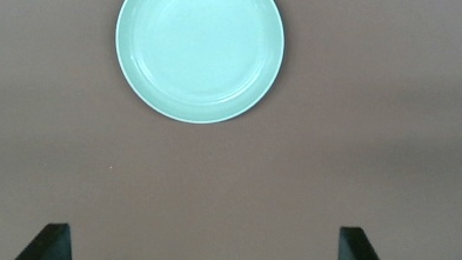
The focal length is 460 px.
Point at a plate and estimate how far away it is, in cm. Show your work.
Location: (198, 25)
Edges: (116, 40), (283, 40)
Size in pixels = 283 − 116 = 167 px
True size ≈ 19.8 cm
Depth = focal length × true size / size in pixels = 460 × 19.8 / 167 = 54.5 cm
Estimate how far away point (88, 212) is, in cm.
61.3
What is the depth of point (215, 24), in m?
0.552
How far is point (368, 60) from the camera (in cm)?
56.1
